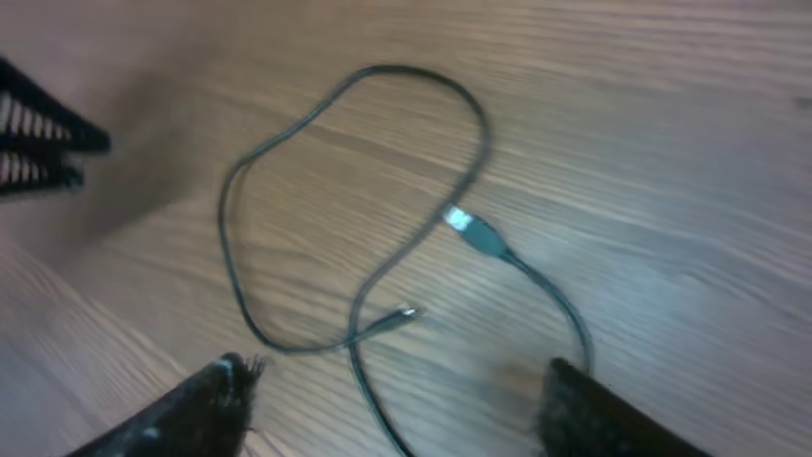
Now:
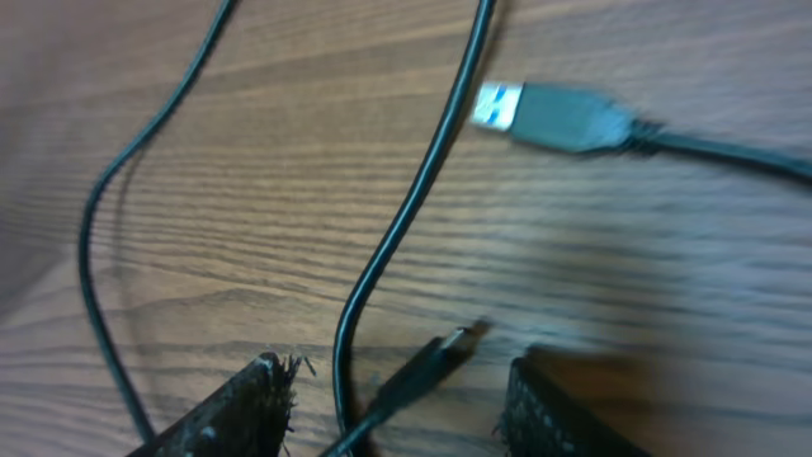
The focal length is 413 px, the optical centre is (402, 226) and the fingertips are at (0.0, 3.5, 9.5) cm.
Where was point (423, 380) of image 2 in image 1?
[391, 324]
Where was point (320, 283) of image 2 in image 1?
[353, 267]
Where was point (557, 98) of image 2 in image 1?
[483, 227]
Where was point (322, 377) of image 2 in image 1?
[346, 311]
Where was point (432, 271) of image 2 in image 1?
[408, 279]
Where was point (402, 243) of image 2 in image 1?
[399, 262]
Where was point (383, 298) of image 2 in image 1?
[383, 284]
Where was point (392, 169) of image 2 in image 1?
[404, 225]
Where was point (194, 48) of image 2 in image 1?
[309, 102]
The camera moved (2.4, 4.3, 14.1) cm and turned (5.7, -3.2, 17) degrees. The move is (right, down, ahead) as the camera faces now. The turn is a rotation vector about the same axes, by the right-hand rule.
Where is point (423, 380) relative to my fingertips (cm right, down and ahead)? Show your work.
Match in image 1: (391, 324)
Lens distortion: small
Corrected for the turn = (391, 324) rotated by (-5.7, 3.2, -17) degrees = (450, 364)
Parallax in x = 450 - 423 = 27 px
Pixels from centre = 450 - 402 = 48 px
Depth = (focal length · move right - pixels from centre · move ahead) / parallax = (413 · 2.4 - 48 · 14.1) / 27 = (991.2 - 676.8) / 27 = 314.4 / 27 = 11.6 cm
Right of the camera = (x - centre x) · depth / focal length = (423 - 402) · 11.6 / 413 = 0.6 cm
Down from the camera = (y - centre y) · depth / focal length = (380 - 226) · 11.6 / 413 = 4.3 cm
From the fingertips = (right, down, depth) - fingertips = (0.6, 4.3, 11.6) - (0.0, 3.5, 9.5) = (0.6, 0.8, 2.1) cm
If I closed now, would that point be between the fingertips? no
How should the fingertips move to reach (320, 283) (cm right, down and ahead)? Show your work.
Match in image 1: (353, 267)
Lens distortion: small
Corrected for the turn = (353, 267) rotated by (-5.7, 3.2, -17) degrees = (396, 318)
Parallax in x = 396 - 320 = 76 px
Pixels from centre = 396 - 402 = -6 px
Depth = (focal length · move right - pixels from centre · move ahead) / parallax = (413 · 2.4 - (-6) · 14.1) / 76 = (991.2 - (-84.6)) / 76 = 1075.8 / 76 = 14.2 cm
Right of the camera = (x - centre x) · depth / focal length = (320 - 402) · 14.2 / 413 = -2.8 cm
Down from the camera = (y - centre y) · depth / focal length = (283 - 226) · 14.2 / 413 = 2.0 cm
From the fingertips = (right, down, depth) - fingertips = (-2.8, 2.0, 14.2) - (0.0, 3.5, 9.5) = (-2.8, -1.5, 4.7) cm
If I closed now, would that point be between the fingertips? no
